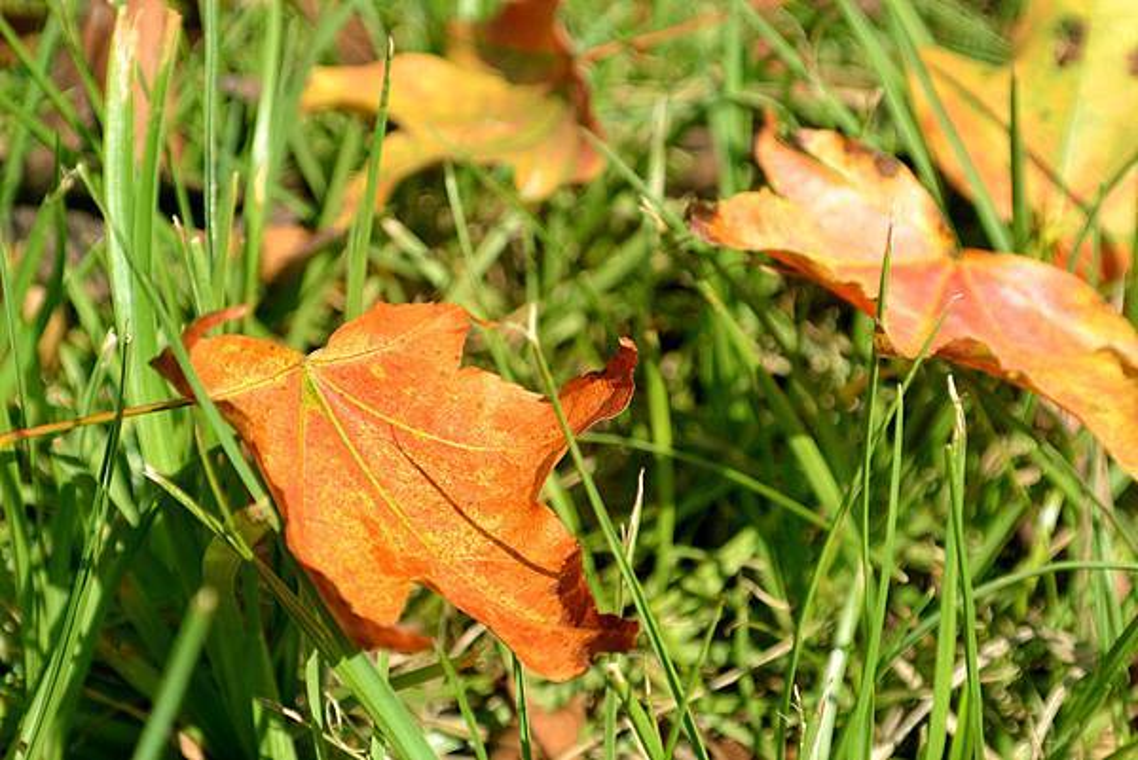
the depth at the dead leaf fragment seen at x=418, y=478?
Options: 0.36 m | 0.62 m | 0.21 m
0.36 m
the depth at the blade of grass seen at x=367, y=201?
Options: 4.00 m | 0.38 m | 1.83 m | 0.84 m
0.38 m
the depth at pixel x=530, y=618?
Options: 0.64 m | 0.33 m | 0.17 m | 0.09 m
0.33 m
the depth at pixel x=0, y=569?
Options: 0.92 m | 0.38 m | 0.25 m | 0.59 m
0.38 m
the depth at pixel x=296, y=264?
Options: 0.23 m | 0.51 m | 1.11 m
0.51 m
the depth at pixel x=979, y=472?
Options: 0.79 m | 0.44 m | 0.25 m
0.44 m
